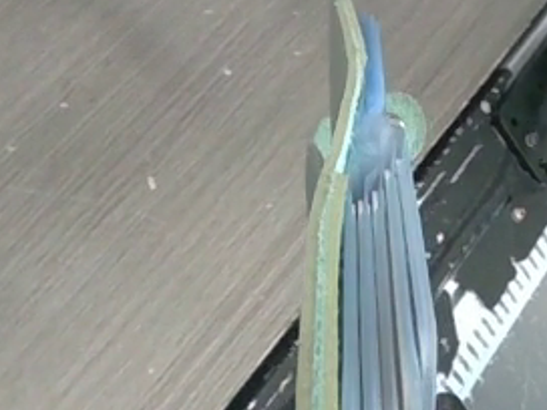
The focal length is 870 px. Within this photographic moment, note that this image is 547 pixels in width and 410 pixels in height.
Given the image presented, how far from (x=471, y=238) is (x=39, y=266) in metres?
0.289

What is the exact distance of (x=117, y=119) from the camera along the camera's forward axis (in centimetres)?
46.4

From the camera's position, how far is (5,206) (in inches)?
16.97

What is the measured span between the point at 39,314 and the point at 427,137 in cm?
27.3

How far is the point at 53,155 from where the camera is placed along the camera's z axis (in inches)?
17.53

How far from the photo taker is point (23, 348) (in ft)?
1.406

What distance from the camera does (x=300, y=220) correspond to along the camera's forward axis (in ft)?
1.692

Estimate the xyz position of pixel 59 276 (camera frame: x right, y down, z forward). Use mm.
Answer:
(-103, 36, 441)

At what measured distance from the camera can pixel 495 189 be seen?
0.601 meters

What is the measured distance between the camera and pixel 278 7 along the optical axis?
52.1 cm

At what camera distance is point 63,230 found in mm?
444

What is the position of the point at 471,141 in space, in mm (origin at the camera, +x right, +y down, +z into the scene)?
(137, -43, 592)

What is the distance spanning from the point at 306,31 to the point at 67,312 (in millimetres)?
217

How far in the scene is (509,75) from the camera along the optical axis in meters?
0.619

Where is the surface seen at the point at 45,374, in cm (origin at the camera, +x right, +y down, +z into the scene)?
(-10.9, 8.3, 43.2)
